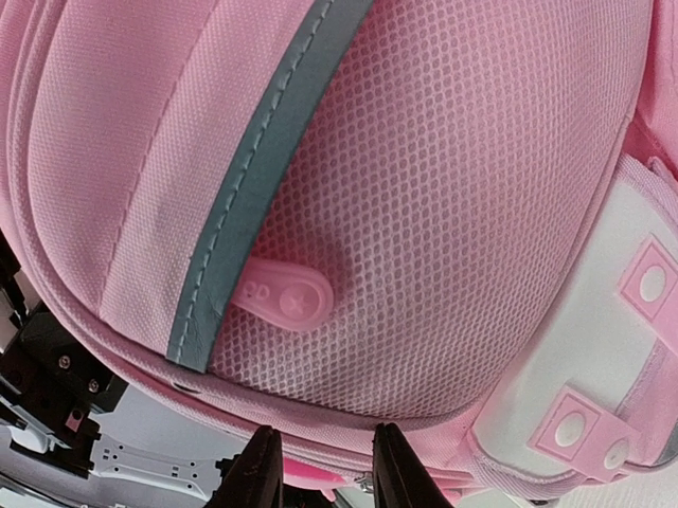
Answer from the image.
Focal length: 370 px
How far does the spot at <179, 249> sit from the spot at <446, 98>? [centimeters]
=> 5.9 centimeters
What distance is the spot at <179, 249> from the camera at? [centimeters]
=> Estimated at 6.7 centimeters.
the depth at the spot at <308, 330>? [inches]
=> About 2.9 inches from the camera.
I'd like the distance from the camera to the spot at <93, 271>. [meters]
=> Depth: 0.074 meters.
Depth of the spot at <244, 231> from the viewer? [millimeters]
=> Looks like 62 millimeters.
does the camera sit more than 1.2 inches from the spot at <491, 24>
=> yes
